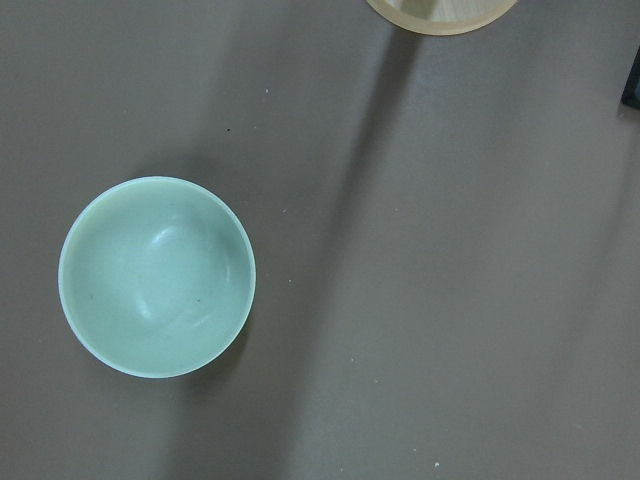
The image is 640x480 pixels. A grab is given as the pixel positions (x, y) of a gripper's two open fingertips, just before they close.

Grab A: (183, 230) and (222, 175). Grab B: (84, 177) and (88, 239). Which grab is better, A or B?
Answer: A

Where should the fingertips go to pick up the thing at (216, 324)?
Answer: [[163, 169], [167, 232]]

